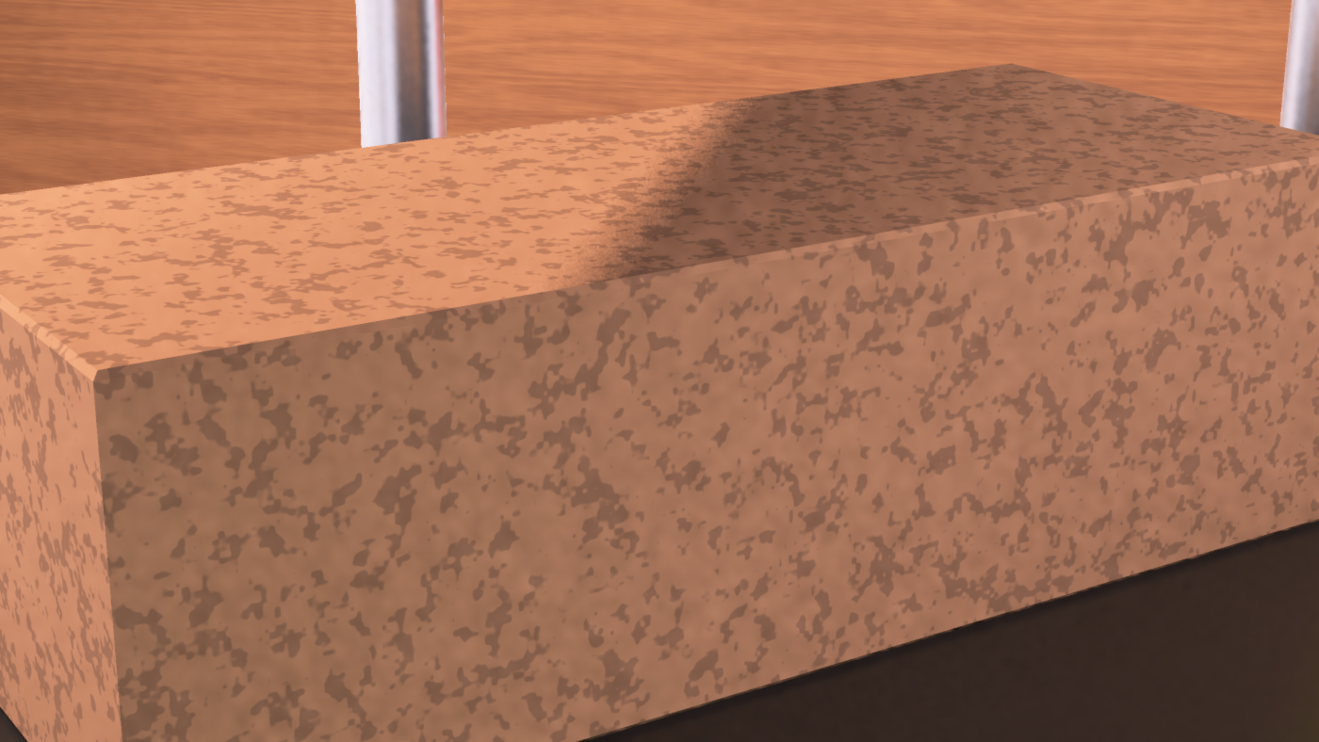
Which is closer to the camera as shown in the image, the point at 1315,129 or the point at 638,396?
the point at 638,396

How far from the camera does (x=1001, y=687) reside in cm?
27.2

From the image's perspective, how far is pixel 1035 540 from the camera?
291mm

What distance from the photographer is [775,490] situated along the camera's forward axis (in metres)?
0.263

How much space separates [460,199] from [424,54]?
26.3 centimetres

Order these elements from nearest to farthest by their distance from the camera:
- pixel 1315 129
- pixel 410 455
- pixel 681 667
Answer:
pixel 410 455, pixel 681 667, pixel 1315 129

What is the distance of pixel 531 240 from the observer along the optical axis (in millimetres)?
258

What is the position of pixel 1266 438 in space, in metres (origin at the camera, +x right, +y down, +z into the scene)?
(0.086, 0.009, 0.311)

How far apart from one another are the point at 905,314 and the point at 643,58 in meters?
3.225

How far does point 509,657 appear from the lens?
0.248m

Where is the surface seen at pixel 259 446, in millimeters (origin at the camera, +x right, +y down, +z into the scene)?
(-41, 8, 224)

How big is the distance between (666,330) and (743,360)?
0.012 metres

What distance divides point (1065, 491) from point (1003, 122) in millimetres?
60

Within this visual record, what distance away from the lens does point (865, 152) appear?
303 mm

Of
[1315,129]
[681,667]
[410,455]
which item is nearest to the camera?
[410,455]

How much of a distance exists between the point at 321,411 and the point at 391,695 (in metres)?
0.035

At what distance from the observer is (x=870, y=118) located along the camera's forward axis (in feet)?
1.064

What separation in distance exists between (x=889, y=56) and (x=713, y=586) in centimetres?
313.4

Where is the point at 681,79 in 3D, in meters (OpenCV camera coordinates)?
(0.035, -0.455, 3.446)

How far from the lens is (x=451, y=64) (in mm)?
3554

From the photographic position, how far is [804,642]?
0.273 m

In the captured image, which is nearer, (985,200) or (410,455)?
(410,455)

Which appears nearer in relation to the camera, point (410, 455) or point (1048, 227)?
point (410, 455)
